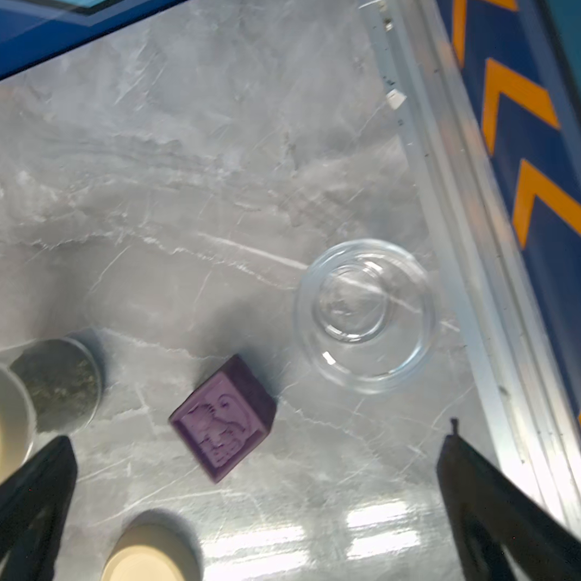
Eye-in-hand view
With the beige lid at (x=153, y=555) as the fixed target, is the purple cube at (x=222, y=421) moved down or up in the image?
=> down
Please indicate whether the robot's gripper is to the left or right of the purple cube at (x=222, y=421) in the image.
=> right
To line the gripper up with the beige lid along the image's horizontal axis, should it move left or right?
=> left
